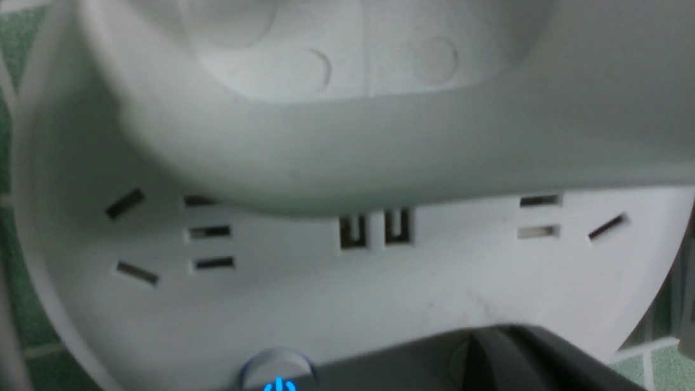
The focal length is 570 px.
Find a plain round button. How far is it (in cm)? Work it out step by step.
Position in the image: (279, 384)
Edge pixels: (241, 383), (316, 383)
Size in the image = 316 - 241 = 75 px
Physical size ≈ 1.5 cm
Distance = focal length * physical size / size in the image = 570 * 1.5 / 75 = 11.4 cm
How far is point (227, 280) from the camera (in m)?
0.108
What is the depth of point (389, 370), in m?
0.119
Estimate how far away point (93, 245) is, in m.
0.104
